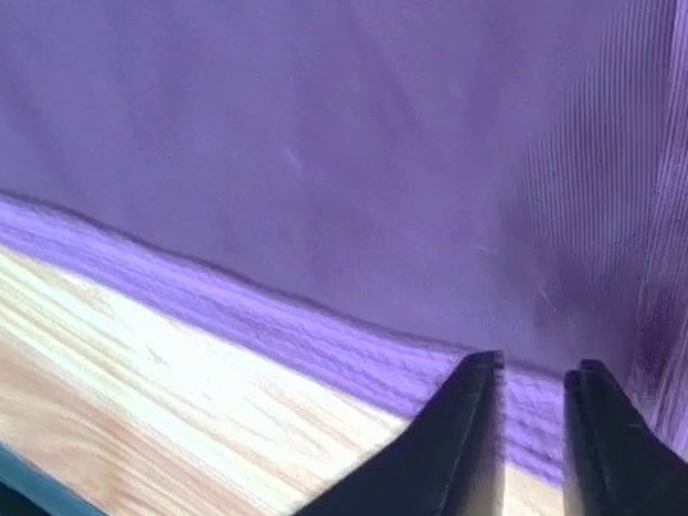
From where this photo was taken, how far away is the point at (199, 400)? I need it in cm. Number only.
23.6

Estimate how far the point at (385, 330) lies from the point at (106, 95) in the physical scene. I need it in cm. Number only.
6.9

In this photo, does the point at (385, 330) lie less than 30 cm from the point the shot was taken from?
Yes.

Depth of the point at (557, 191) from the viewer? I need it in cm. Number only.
14.6

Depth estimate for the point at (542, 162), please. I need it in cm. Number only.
14.5

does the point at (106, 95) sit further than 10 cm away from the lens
Yes.

